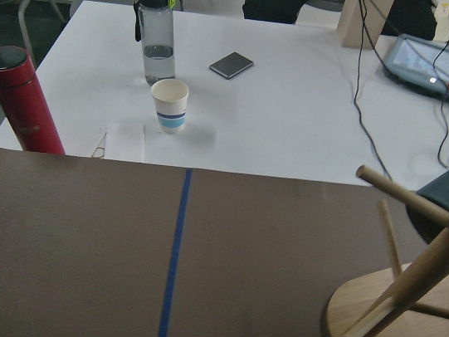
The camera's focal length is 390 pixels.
Is the width of the cup located at (170, 91) above 4 cm? Return a boolean.
Answer: true
Could you tell me how long the cup located at (170, 91) is in the real world?
Answer: around 9.8 cm
What's the distance to the cup located at (170, 91) from the camera position?
Answer: around 69.6 cm
